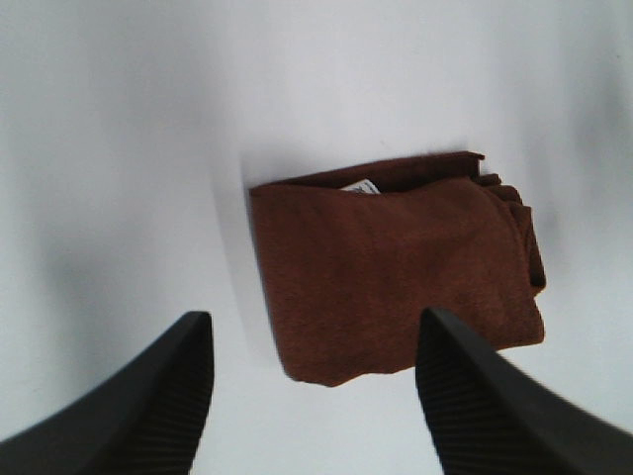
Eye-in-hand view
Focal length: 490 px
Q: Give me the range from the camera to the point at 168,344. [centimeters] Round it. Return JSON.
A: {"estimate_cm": 10}
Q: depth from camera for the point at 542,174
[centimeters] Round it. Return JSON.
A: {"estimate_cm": 37}
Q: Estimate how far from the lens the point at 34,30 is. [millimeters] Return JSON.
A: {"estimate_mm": 240}
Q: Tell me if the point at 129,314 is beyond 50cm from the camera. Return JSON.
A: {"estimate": false}
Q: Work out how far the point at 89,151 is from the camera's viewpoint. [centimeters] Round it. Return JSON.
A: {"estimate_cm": 25}
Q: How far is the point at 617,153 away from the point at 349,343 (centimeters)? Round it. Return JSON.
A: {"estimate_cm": 29}
